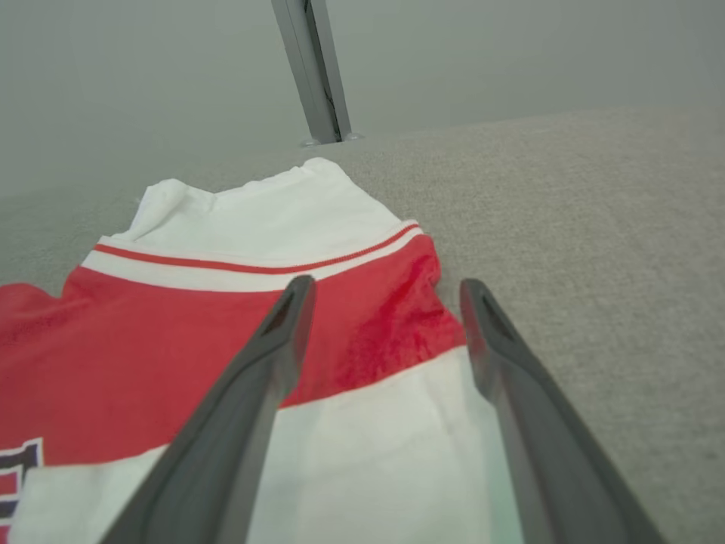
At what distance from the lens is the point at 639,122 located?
0.228 metres

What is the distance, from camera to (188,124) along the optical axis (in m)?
0.569

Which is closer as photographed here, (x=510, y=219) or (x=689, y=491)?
(x=689, y=491)

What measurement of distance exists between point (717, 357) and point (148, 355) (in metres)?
0.200

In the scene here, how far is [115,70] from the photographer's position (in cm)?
52.2

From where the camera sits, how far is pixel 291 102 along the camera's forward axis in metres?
0.540

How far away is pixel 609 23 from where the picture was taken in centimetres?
42.5

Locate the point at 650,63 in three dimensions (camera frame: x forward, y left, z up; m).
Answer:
(0.446, -0.383, 0.279)

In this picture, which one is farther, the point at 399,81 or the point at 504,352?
the point at 399,81

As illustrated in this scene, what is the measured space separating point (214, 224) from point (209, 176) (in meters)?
0.085

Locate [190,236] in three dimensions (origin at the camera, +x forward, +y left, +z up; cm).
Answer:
(19.9, 8.9, 1.8)

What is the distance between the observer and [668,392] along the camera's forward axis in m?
0.102

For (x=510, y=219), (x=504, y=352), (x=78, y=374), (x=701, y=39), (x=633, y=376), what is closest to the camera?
(x=504, y=352)

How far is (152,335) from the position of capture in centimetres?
15.5

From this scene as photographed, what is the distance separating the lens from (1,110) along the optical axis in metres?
0.570

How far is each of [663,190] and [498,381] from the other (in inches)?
6.41

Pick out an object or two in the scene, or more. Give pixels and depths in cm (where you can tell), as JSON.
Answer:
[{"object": "folded white sleeve", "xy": [377, 446]}, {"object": "grey post", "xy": [310, 69], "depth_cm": 51.2}]

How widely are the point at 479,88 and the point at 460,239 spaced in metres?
0.430
